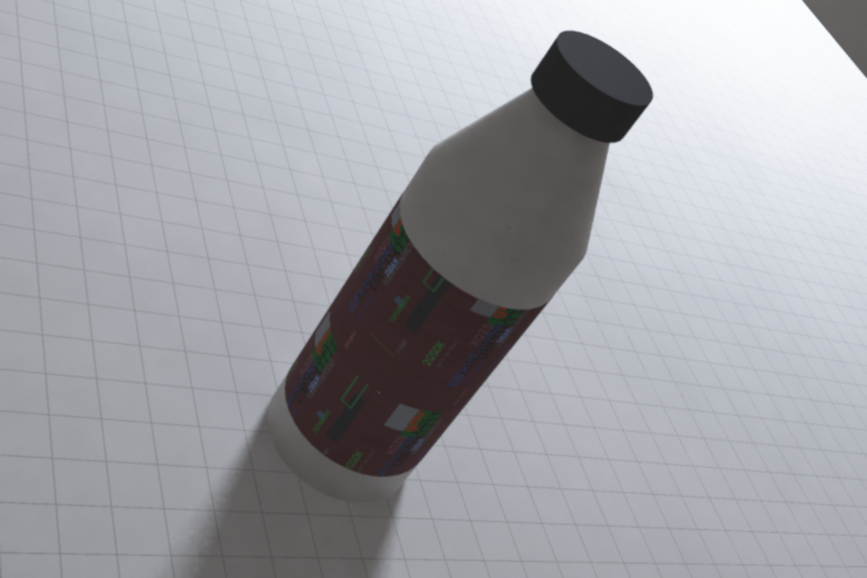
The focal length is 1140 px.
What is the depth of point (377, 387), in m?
0.340
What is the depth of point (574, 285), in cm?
53.3
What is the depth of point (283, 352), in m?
0.406
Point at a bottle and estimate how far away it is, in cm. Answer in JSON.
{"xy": [455, 275], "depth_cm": 31.2}
